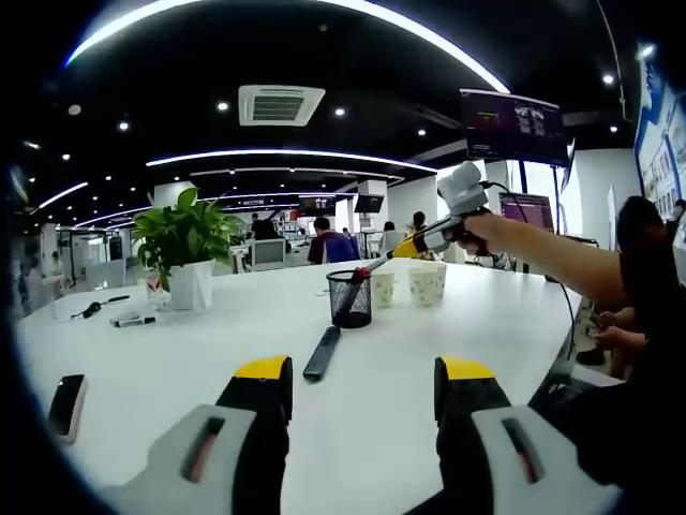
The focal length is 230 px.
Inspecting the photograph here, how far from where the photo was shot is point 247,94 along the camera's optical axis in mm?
1722

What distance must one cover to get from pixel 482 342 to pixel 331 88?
3.14 meters

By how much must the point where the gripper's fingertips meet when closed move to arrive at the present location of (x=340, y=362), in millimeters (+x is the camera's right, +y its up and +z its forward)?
(-22, -93, 177)

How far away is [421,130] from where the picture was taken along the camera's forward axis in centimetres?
368.9

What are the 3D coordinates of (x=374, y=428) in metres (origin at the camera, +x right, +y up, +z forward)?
(0.016, -0.160, 0.173)

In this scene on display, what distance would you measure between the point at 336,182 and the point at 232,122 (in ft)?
11.75

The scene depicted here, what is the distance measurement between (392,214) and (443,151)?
2244 mm

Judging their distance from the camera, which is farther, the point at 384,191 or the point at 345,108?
the point at 384,191

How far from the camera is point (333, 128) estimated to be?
3.47 m

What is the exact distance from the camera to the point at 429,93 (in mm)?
2440

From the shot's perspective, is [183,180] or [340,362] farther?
[183,180]

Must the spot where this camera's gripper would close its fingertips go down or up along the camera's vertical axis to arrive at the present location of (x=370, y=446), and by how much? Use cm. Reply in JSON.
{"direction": "down", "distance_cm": 11.3}

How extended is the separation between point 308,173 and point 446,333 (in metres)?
5.99

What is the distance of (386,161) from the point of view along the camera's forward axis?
4.81 meters

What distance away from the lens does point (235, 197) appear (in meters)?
5.33

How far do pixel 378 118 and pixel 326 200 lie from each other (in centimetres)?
173.9

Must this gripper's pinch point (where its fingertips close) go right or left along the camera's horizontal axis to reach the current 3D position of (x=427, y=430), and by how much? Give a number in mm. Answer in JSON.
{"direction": "right", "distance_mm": 68}

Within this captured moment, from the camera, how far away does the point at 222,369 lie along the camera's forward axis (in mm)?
259

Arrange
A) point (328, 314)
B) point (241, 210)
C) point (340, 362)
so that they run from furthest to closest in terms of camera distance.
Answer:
point (241, 210) > point (328, 314) > point (340, 362)

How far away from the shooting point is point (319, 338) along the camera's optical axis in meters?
0.38

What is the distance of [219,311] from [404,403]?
50.9 centimetres

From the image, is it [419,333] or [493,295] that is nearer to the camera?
[419,333]

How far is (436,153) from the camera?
4.52 metres

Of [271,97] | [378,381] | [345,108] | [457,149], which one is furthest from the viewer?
[457,149]

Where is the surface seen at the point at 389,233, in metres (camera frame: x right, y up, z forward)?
(0.529, 0.462, 3.698)

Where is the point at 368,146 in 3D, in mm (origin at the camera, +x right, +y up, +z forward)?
(229, 2480, 4449)

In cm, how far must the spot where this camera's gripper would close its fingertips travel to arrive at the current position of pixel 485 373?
7.4
